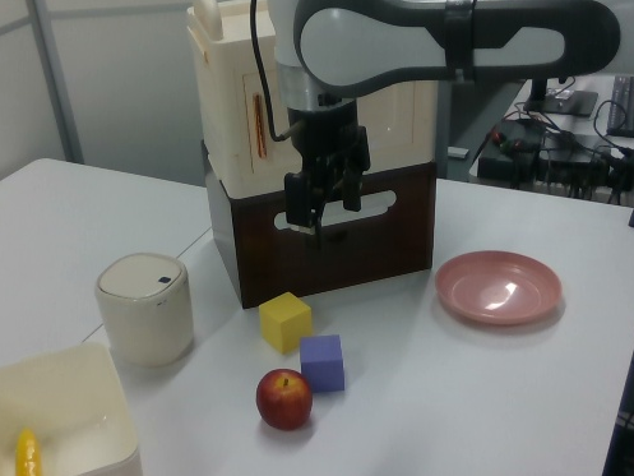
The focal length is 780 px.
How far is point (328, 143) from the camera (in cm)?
82.9
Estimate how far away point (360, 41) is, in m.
0.636
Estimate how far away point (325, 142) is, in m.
0.828
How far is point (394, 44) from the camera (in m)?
0.630
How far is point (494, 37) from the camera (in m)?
0.598
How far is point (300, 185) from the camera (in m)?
0.831
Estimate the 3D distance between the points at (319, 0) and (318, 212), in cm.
27.4
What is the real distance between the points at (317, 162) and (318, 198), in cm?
4.2
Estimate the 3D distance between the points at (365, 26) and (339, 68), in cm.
4.1
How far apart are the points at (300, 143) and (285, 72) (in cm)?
8.3
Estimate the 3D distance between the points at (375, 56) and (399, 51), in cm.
2.0
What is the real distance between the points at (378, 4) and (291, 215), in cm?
28.5
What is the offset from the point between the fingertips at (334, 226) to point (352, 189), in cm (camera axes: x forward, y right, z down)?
1.1, 2.3, -4.5
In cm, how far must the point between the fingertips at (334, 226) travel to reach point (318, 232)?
5.5
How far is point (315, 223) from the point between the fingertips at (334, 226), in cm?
6.1
